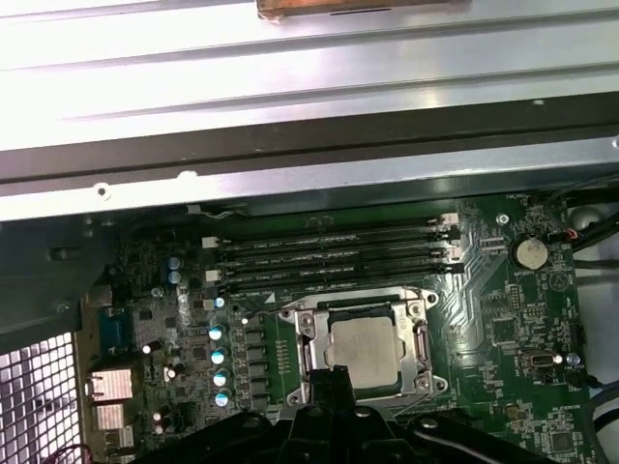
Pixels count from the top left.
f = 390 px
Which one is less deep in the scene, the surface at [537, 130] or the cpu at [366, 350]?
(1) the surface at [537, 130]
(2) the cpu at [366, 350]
1
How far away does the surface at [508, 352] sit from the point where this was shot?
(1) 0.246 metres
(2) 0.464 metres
1
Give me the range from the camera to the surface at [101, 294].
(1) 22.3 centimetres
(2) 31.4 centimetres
1
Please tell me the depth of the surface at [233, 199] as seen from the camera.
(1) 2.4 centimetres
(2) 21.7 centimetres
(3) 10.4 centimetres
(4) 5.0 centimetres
3
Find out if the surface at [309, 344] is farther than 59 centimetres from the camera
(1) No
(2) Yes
1
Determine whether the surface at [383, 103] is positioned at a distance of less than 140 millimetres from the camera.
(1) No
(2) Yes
1
